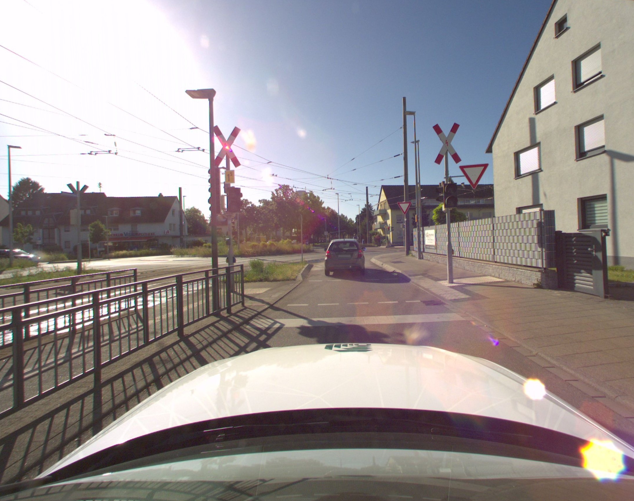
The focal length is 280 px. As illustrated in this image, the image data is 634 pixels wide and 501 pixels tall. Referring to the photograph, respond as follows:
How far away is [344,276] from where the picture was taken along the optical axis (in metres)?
11.5

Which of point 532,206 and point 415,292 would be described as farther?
point 532,206

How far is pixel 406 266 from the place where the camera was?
1285 cm

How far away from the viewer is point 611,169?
9164 millimetres

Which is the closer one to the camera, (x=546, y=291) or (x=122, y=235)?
(x=546, y=291)

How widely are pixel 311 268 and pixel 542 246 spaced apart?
10559 millimetres

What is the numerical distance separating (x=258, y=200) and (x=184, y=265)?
62.2 m

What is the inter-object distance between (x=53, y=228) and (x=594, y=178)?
7026cm

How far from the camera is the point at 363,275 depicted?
451 inches

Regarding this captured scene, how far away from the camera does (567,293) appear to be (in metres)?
5.87

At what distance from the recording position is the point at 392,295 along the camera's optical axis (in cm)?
745

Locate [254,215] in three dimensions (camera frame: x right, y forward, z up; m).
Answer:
(-14.21, 68.09, 8.24)

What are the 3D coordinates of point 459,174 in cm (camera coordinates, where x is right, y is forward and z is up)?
(424, 789, 222)

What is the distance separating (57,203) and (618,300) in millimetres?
74654

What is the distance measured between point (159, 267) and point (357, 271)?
13823 mm

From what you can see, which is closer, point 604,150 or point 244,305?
point 244,305

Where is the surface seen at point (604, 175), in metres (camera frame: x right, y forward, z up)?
(10.73, 9.41, 2.74)

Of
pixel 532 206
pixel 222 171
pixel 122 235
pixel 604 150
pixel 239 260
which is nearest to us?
pixel 222 171

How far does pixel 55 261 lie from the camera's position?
39572 millimetres

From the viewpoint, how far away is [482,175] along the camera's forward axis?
7.94 metres

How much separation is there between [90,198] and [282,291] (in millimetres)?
65190

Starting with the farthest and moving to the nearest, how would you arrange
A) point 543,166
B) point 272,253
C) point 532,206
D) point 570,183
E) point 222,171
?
point 272,253
point 532,206
point 543,166
point 570,183
point 222,171

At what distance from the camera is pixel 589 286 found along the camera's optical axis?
5613 millimetres
